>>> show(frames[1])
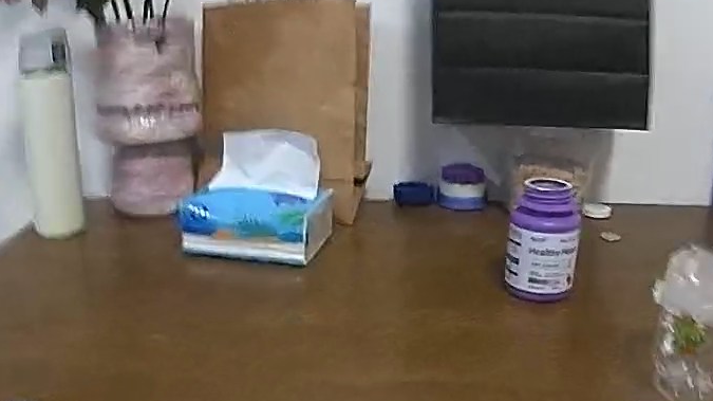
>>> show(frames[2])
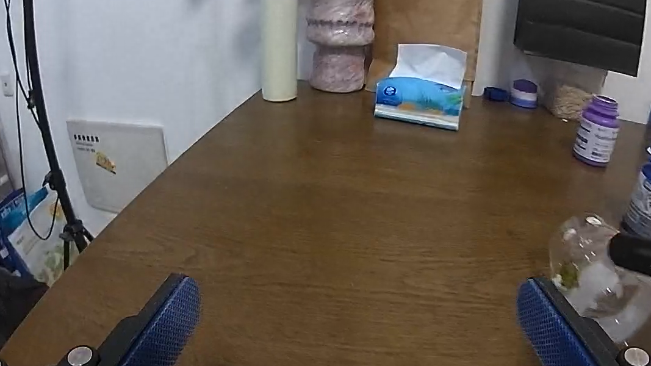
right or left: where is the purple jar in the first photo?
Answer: Right.
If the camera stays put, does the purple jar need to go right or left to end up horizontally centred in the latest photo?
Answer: Left.
